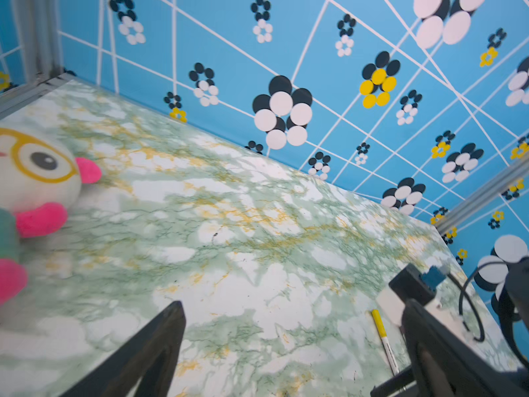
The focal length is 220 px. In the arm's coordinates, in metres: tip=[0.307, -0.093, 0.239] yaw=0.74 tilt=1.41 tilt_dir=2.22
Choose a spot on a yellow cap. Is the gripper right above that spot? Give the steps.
Yellow cap: pixel (383, 335)
Spot straight below the gripper: below the picture
Offset right in the picture ≈ 0.300 m
Offset up in the picture ≈ 0.109 m
Picture right, in the arm's axes = (cos(yaw), sin(yaw)) = (cos(0.74), sin(0.74)) = (0.738, 0.674)
Picture up, in the arm's axes = (-sin(yaw), cos(yaw)) = (-0.674, 0.738)
Move = offset right * picture right + offset up * picture up = 0.300 * (0.738, 0.674) + 0.109 * (-0.674, 0.738) = (0.148, 0.283) m
New position = tip + move = (0.307, -0.093) + (0.148, 0.283) = (0.455, 0.190) m
Distance to move = sqrt(0.148^2 + 0.283^2) = 0.319 m
Lined up (within 0.02 m)? 0.319 >= 0.02, so no
